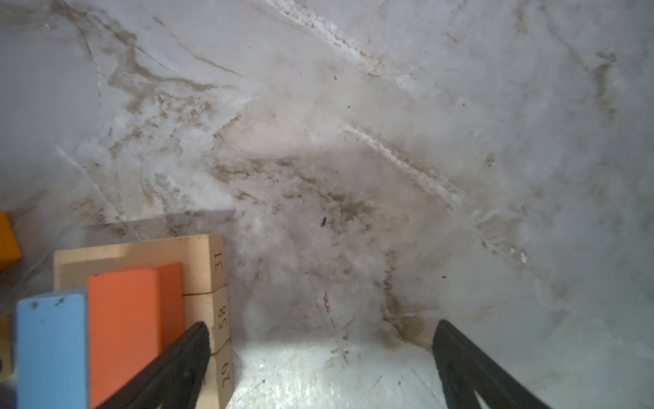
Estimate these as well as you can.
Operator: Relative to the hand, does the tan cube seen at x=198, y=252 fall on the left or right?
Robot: left
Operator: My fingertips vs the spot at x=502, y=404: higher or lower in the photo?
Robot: higher
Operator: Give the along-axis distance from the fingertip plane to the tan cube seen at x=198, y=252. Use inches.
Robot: 0.9
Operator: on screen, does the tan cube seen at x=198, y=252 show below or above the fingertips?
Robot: above
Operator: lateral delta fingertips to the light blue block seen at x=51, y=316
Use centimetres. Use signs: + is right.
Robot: -10.6
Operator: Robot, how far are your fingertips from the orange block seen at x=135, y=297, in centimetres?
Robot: 7.4
